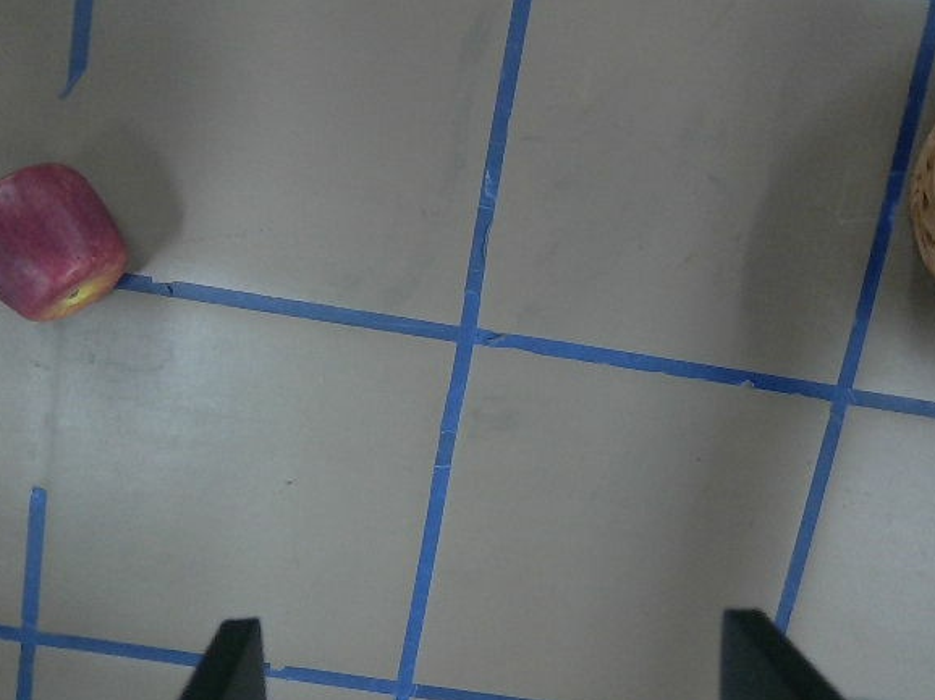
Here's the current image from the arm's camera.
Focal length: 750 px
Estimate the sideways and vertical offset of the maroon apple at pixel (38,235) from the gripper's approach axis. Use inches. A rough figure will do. 8in to the left and 4in up.
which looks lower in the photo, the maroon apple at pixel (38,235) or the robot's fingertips The robot's fingertips.
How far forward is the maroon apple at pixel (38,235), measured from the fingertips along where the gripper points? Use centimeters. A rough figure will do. 24cm.
